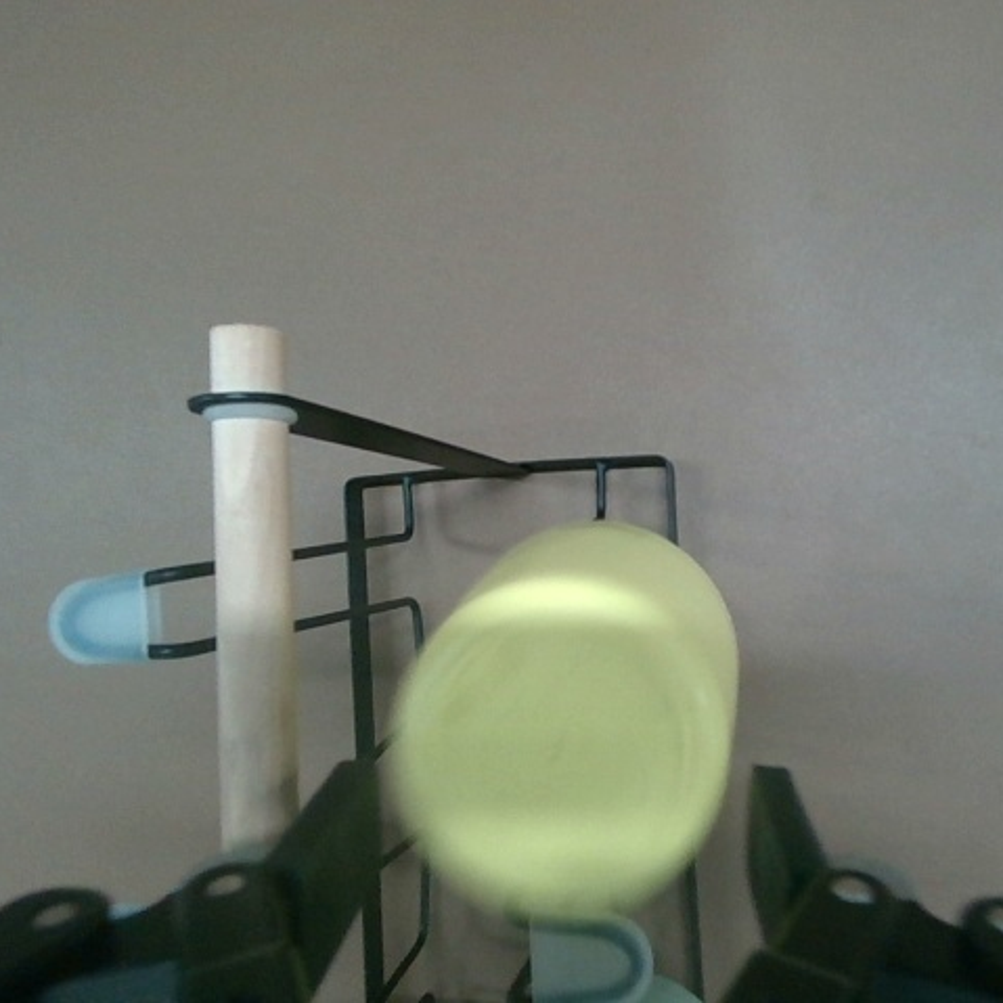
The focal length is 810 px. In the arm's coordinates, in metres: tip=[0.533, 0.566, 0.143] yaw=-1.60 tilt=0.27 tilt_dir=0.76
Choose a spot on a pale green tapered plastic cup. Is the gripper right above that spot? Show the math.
Pale green tapered plastic cup: pixel (564, 715)
Spot straight below the gripper: (569, 798)
Offset right in the image ≈ 0.006 m
Offset up in the image ≈ 0.022 m
Image right, in the arm's axes = (cos(yaw), sin(yaw)) = (cos(-1.60), sin(-1.60)) = (-0.029, -1.000)
Image up, in the arm's axes = (-sin(yaw), cos(yaw)) = (1.000, -0.029)
Move = offset right × image right + offset up × image up = 0.006 × (-0.029, -1.000) + 0.022 × (1.000, -0.029) = (0.022, -0.007) m
Target = tip + move = (0.533, 0.566) + (0.022, -0.007) = (0.555, 0.559) m
Length of the move = √(0.022² + (-0.007)²) = 0.023 m
Lined up (within 0.02 m)? 0.023 ≥ 0.02, so no
